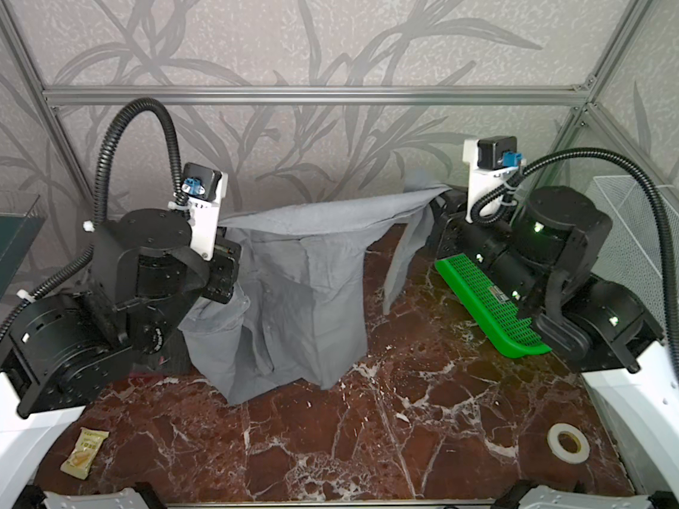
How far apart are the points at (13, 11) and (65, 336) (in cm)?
82.8
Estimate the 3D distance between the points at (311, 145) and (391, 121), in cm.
20.2
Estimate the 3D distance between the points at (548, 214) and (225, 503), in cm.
72.4
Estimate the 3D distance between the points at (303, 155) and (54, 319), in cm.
87.3
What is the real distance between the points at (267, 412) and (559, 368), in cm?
64.8
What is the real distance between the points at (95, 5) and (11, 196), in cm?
41.3
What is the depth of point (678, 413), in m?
0.384
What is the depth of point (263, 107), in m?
1.022
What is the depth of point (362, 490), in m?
0.809
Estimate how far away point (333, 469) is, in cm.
83.2
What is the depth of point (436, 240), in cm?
52.6
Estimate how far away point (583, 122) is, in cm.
99.5
